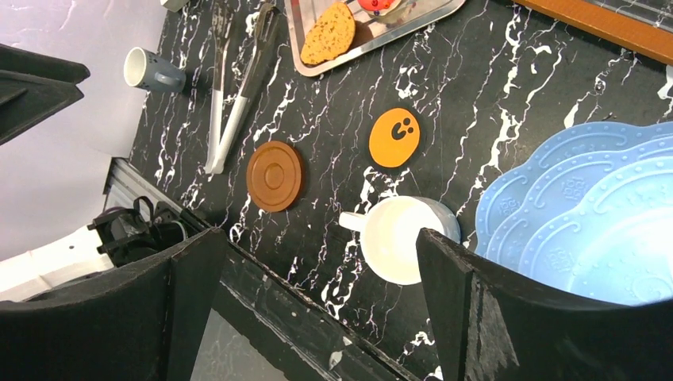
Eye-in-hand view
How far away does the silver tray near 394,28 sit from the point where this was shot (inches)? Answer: ~17.2 inches
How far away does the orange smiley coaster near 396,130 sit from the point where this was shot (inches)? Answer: ~17.1 inches
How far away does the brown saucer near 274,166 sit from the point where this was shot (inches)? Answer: ~21.0 inches
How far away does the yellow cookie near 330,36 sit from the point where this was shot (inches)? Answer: ~18.3 inches
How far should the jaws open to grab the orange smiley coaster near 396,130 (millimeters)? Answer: ~76 millimeters
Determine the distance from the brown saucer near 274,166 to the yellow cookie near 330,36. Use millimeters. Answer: ~204 millimeters
